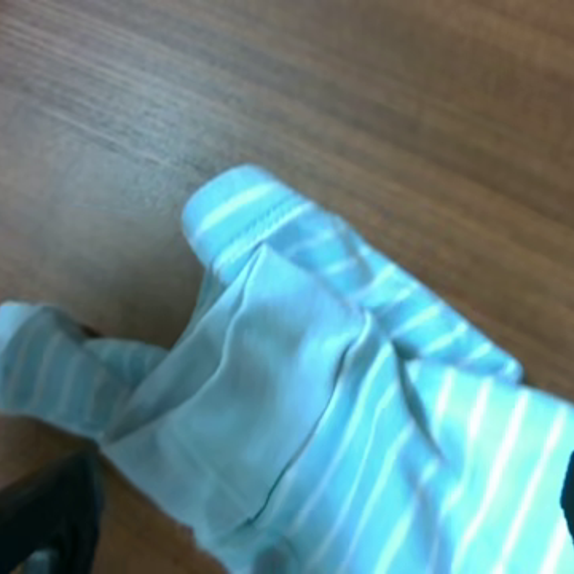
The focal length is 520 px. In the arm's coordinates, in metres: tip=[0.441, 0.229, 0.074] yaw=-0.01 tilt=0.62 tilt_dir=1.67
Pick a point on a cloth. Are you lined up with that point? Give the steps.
Cloth: at (334, 431)
Spot straight below the gripper: (356, 448)
Error right in the image ~ -0.005 m
Error up in the image ~ 0.005 m
Image right, in the arm's axes = (cos(yaw), sin(yaw)) = (cos(-0.01), sin(-0.01)) = (1.000, -0.010)
Image up, in the arm's axes = (-sin(yaw), cos(yaw)) = (0.010, 1.000)
Move = error right * image right + error up * image up = -0.005 * (1.000, -0.010) + 0.005 * (0.010, 1.000) = (-0.005, 0.005) m
New position = tip + move = (0.441, 0.229) + (-0.005, 0.005) = (0.436, 0.234) m
Distance to move = sqrt((-0.005)**2 + 0.005**2) = 0.007 m
Lined up (within 0.02 m)? 0.007 < 0.02, so yes
